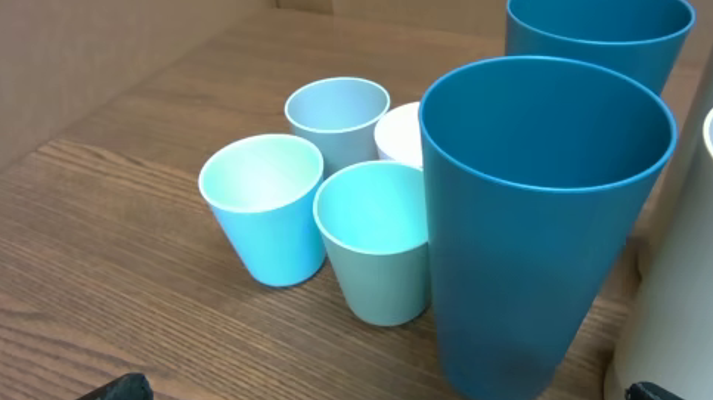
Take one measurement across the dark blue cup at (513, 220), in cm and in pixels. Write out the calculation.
Real size ≈ 8.1 cm
Edges: (424, 173), (609, 270)
Size in the image = √((609 - 424)² + (270 - 173)²) = 209 px
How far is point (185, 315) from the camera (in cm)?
32.3
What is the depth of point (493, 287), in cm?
18.8
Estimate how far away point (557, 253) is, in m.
0.167
